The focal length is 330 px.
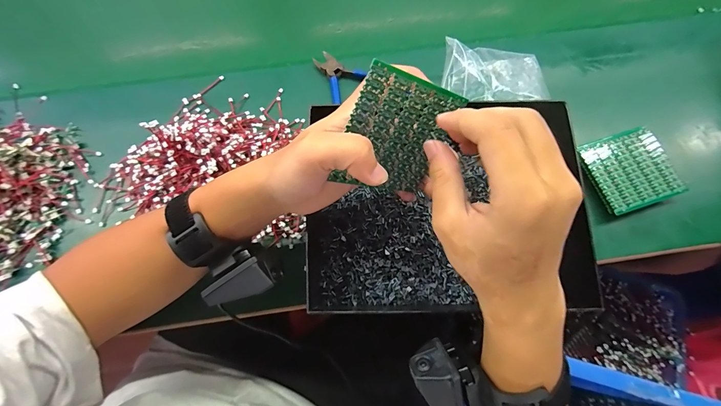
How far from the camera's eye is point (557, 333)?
202 mm

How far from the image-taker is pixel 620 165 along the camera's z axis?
36.1cm

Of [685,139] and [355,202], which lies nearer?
[355,202]

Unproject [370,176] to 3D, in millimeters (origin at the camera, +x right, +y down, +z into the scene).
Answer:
(6, -16, 199)

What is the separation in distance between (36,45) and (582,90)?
98.2 cm

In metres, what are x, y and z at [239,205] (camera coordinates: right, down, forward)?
(-0.087, 0.002, 0.236)

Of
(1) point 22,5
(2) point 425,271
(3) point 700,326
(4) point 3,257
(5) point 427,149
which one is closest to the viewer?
(5) point 427,149

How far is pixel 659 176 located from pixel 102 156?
63.4 centimetres

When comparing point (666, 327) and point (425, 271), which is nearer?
point (425, 271)

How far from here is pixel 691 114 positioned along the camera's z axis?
415 mm

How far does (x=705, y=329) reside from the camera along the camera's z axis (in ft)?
2.906

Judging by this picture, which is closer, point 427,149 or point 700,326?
point 427,149

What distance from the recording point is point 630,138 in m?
0.369

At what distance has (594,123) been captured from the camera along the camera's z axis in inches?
16.34

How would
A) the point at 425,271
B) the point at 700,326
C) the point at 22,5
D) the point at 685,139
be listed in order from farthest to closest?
the point at 700,326 → the point at 22,5 → the point at 685,139 → the point at 425,271

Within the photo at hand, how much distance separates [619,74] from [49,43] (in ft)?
3.294

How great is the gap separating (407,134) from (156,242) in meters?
0.202

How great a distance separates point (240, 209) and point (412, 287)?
0.168 m

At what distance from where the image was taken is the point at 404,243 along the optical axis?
309 millimetres

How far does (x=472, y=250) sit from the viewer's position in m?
0.183

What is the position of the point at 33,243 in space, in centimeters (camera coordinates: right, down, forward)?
(-35.3, 4.3, 35.2)

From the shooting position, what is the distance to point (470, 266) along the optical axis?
18.9cm

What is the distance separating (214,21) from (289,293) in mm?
625
